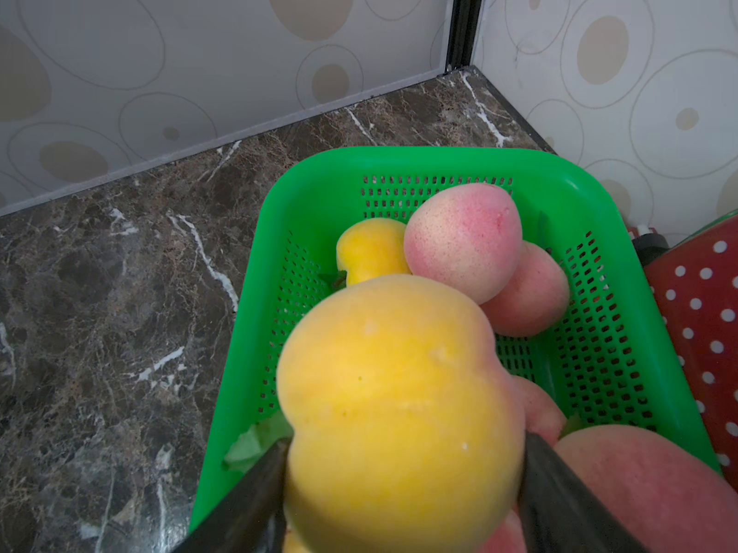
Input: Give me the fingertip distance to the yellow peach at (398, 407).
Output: 3.0 cm
